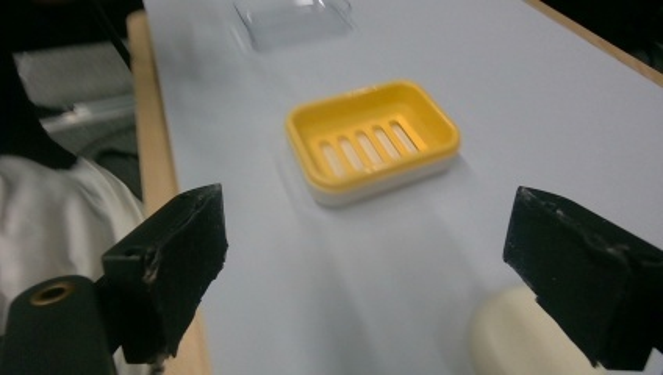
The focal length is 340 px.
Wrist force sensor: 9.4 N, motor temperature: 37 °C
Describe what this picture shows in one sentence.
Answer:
A yellow slotted dish with a white base sits on a pale table between two dark gripper fingers, with a clear plastic container behind it and a rounded cream object partly in view at the lower right.
In this picture, how far from the camera is the point seen at 516,335? Answer in a sentence.
Answer:
Measured from the camera, the point seen at 516,335 is 18.3 centimeters away.
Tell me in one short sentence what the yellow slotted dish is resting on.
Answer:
The yellow slotted dish is on a pale grey tabletop.
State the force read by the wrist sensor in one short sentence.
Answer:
The wrist force sensor reads 9.4 N.
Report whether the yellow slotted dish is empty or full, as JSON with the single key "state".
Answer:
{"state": "empty"}
